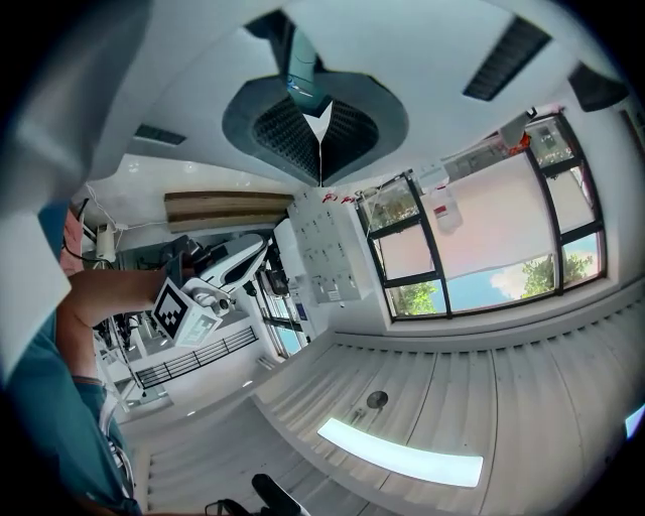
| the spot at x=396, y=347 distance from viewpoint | 2.22 m |
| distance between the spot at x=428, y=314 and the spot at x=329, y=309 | 2.03 m |
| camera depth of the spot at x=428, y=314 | 2.17 m |
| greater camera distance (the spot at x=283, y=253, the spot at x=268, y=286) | The spot at x=268, y=286 |
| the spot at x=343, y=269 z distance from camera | 2.27 m |
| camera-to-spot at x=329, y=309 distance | 3.34 m |
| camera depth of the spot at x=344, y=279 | 2.29 m |
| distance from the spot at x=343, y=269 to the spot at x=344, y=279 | 0.16 m |
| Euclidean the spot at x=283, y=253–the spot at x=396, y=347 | 2.79 m |
